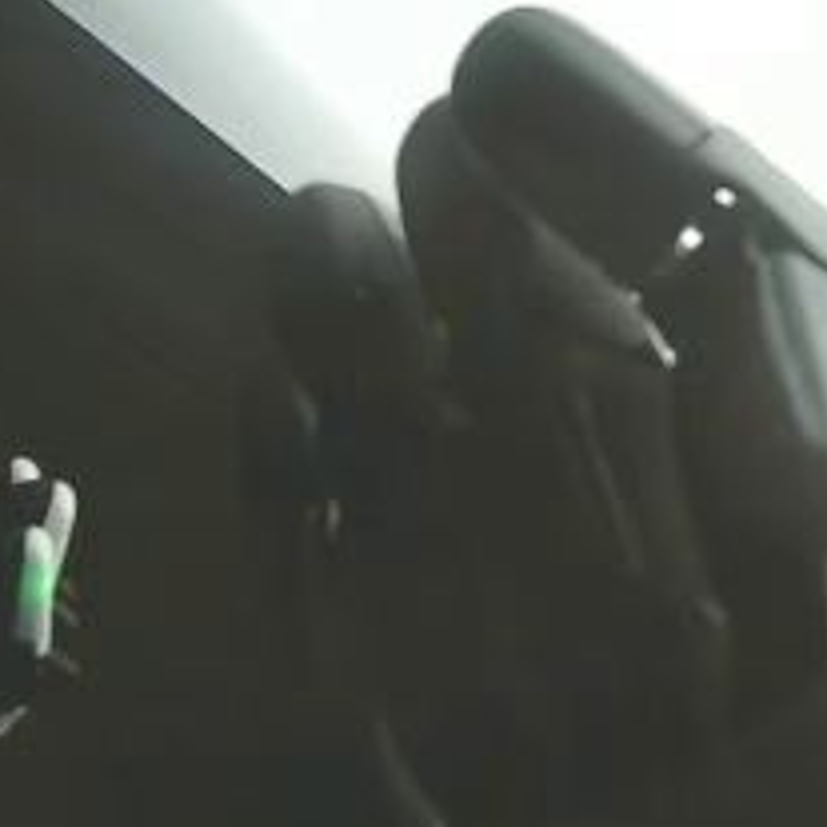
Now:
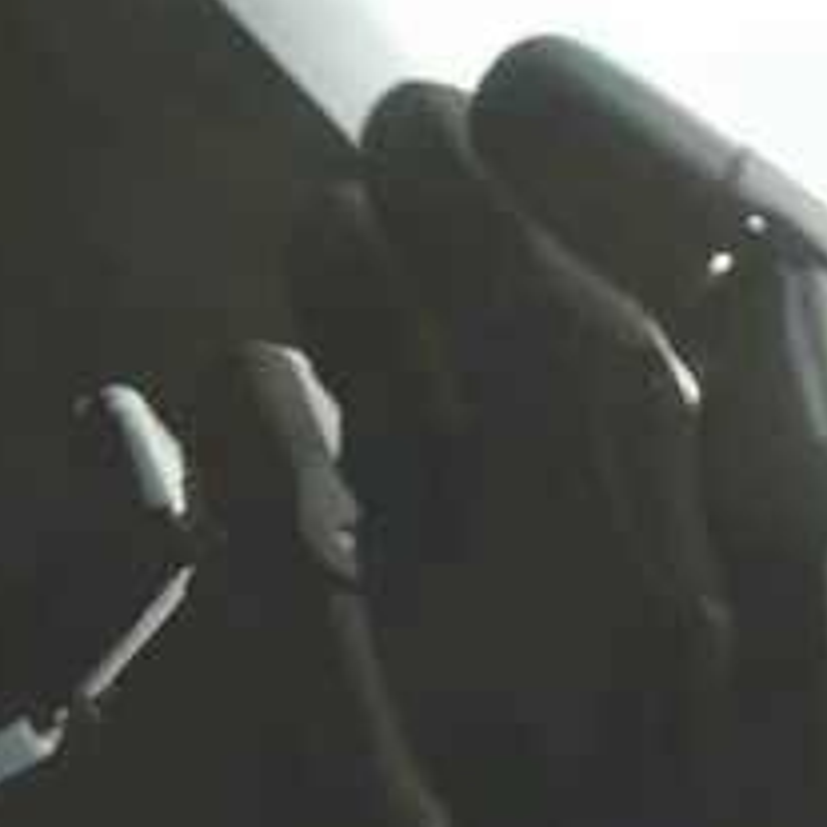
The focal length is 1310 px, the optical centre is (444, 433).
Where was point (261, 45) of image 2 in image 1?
out of view
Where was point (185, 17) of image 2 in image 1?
out of view
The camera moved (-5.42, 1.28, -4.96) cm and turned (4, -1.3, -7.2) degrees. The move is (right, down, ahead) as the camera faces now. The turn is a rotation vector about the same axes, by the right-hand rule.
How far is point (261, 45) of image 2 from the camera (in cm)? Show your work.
Match in image 1: out of view, so can't triangulate
Estimated depth: about 63.6 cm
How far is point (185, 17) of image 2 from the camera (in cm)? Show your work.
Match in image 1: out of view, so can't triangulate
Estimated depth: about 61.0 cm
